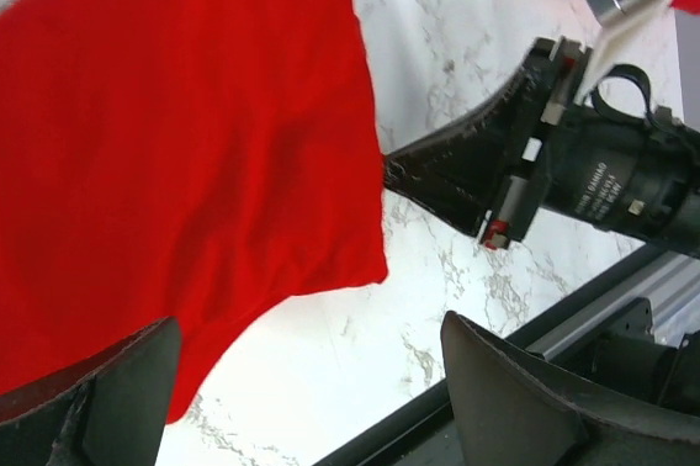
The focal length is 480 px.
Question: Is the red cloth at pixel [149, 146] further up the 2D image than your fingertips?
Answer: Yes

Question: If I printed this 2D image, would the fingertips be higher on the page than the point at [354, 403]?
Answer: Yes

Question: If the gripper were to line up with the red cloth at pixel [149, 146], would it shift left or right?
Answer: Left

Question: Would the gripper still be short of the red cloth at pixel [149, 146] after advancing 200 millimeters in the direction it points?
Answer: No

